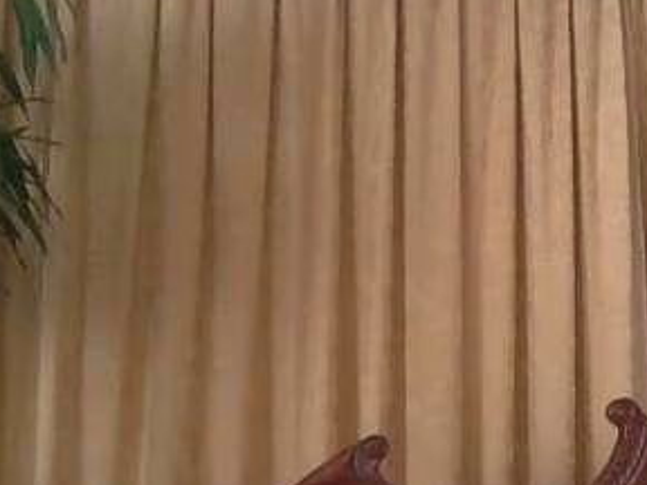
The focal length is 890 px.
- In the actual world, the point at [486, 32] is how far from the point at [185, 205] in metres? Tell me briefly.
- About 0.99 m.
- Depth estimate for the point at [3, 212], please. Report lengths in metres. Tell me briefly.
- I'd say 2.12 m.
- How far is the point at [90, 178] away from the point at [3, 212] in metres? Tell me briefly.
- Roughly 0.43 m.
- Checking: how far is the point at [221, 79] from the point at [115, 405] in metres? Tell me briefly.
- About 0.93 m, straight-line.
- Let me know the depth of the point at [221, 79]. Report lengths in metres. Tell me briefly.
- The camera is 2.57 m from the point at [221, 79].
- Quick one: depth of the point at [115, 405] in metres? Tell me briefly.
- Around 2.42 m.
